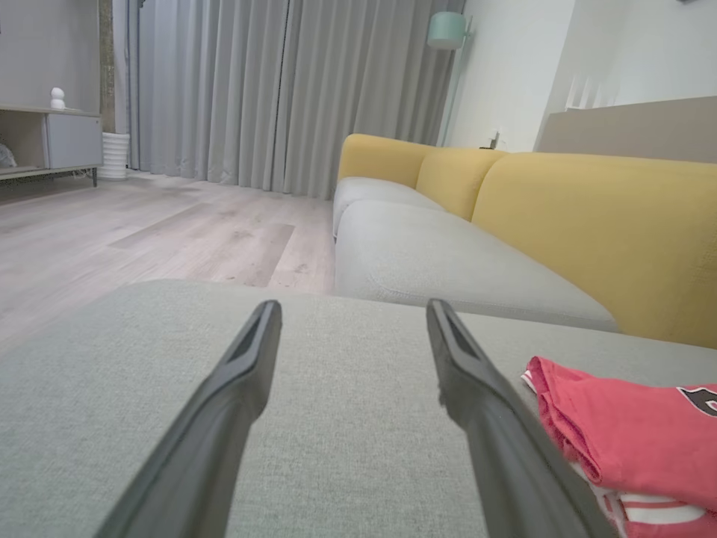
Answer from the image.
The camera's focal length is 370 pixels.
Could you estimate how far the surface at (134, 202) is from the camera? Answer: around 2300 millimetres
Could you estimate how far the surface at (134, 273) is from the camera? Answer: around 1316 millimetres
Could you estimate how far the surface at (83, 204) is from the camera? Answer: around 2058 millimetres
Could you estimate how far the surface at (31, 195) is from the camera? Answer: around 2062 millimetres
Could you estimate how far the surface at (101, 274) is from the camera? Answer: around 1259 millimetres
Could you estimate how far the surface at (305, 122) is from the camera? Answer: around 3474 millimetres
